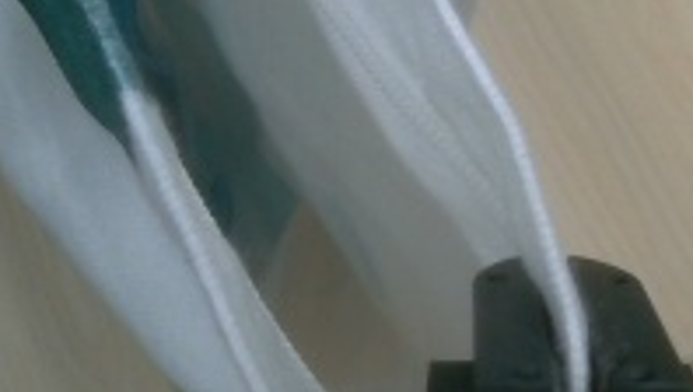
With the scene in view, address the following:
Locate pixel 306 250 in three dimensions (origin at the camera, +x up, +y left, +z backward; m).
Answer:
(-0.029, 0.020, -0.412)

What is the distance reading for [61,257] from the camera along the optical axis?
0.42 meters

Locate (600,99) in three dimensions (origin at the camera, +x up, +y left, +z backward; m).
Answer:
(0.058, -0.151, -0.441)

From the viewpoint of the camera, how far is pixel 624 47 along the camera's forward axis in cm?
45.1

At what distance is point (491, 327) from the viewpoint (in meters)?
0.09

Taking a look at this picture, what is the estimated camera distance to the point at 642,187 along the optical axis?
42.4cm

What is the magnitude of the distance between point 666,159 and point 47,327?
0.35 m

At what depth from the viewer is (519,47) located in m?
0.45

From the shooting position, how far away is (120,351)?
0.41m

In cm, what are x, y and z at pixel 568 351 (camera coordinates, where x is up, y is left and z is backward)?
(-1.8, -2.5, -8.4)

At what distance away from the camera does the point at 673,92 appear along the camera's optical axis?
44.1 centimetres

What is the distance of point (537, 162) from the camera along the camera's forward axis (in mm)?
430

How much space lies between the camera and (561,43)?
0.45 metres
